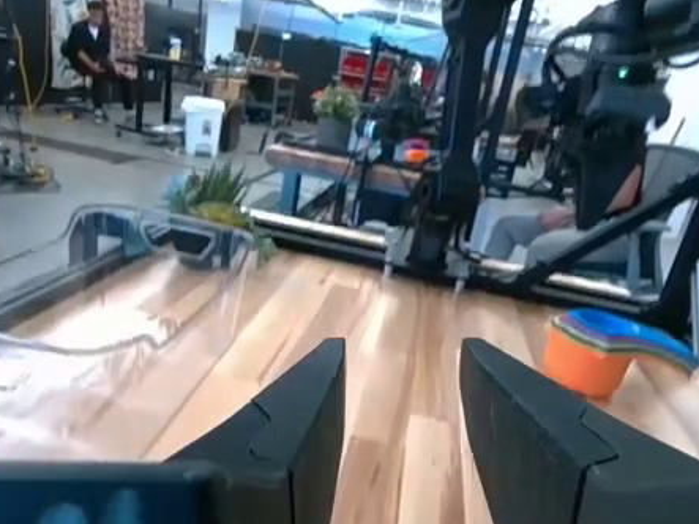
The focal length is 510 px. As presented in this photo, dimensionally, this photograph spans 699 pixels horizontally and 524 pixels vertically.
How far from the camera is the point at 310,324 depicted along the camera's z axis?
57.0 centimetres

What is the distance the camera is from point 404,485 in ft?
1.169

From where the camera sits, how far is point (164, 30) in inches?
177.33

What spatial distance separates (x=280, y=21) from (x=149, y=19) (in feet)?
3.795

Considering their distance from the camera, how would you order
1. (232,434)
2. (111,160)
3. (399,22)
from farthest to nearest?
1. (111,160)
2. (399,22)
3. (232,434)

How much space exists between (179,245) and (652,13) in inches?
22.02

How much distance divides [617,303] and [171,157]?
4.725 metres

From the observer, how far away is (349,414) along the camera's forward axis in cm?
42.5

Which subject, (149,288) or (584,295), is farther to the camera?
(584,295)

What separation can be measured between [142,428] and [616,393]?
46.2cm

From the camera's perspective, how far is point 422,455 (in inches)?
15.39

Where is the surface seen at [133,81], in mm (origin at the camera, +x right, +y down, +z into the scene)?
(-1888, -1578, 4535)

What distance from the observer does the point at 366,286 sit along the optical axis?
707 mm

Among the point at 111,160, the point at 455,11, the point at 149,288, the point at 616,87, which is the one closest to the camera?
the point at 616,87

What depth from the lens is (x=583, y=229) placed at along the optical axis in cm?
46.1

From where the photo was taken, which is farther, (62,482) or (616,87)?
(616,87)

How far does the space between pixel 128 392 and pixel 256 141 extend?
4.457 m

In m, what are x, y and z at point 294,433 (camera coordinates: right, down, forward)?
(-0.007, 0.022, 0.065)

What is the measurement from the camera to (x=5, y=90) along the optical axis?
151.60 inches

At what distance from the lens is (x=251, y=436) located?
0.209ft

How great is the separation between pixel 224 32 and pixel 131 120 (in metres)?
1.188

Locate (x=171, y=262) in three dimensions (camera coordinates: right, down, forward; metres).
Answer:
(-0.232, 0.001, 0.671)

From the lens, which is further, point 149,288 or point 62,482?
point 149,288
